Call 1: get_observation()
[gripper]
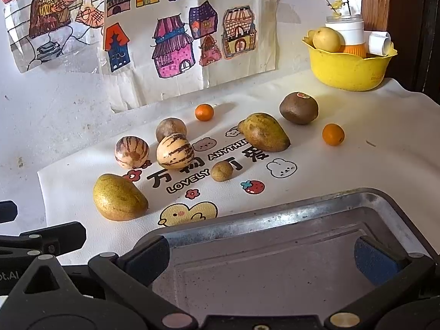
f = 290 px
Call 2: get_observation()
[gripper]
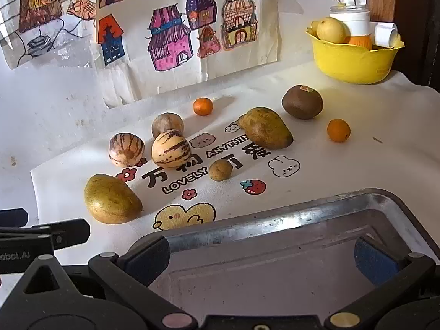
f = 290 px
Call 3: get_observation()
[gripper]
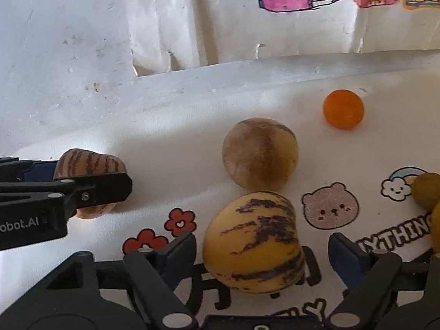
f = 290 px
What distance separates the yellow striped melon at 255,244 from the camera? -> ~122 mm
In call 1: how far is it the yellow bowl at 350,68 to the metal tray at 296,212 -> ~348 mm
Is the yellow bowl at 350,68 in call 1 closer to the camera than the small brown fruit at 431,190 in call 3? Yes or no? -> no
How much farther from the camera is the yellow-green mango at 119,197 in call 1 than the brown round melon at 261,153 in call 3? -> 131 mm
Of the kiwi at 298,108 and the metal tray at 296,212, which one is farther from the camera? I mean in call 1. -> the kiwi
